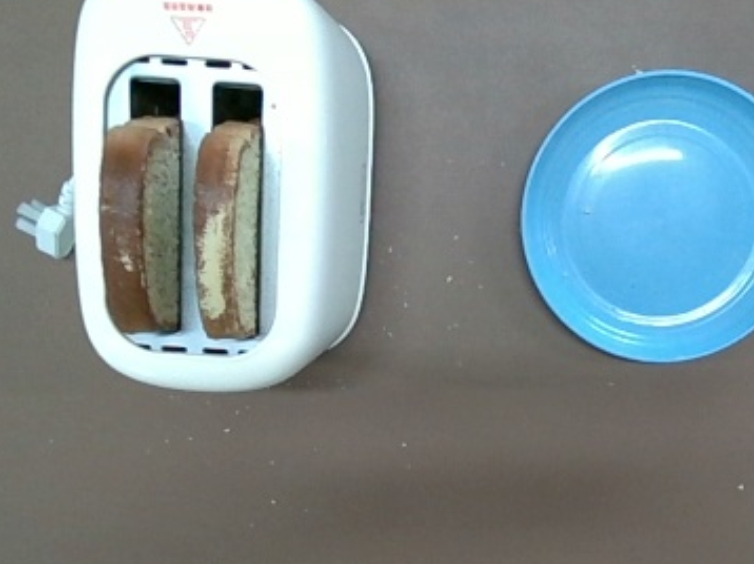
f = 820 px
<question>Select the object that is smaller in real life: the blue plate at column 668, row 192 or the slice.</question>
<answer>slice</answer>
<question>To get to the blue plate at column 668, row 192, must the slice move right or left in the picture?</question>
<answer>right</answer>
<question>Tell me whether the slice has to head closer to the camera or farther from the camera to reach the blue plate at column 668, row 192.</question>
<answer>farther</answer>
